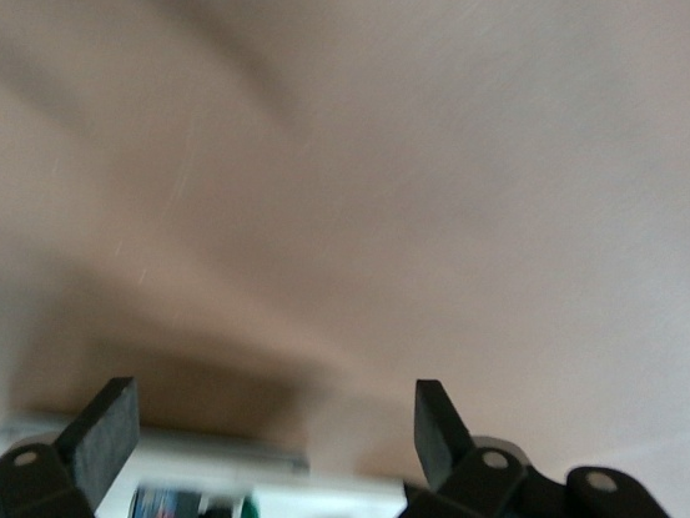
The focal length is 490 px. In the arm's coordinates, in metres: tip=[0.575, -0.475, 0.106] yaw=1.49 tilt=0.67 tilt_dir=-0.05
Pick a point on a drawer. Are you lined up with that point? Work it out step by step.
Drawer: at (240, 463)
Going straight down, the gripper lands at: (277, 196)
Error right in the picture ≈ -0.053 m
Error up in the picture ≈ -0.317 m
Picture right, in the arm's axes = (cos(yaw), sin(yaw)) = (cos(1.49), sin(1.49)) = (0.081, 0.997)
Picture up, in the arm's axes = (-sin(yaw), cos(yaw)) = (-0.997, 0.081)
Move = error right × picture right + error up × picture up = -0.053 × (0.081, 0.997) + (-0.317) × (-0.997, 0.081) = (0.312, -0.079) m
Goal = tip + move = (0.575, -0.475) + (0.312, -0.079) = (0.887, -0.554) m
Distance to move = √(0.312² + (-0.079)²) = 0.322 m
Lined up (within 0.02 m)? 0.322 ≥ 0.02, so no
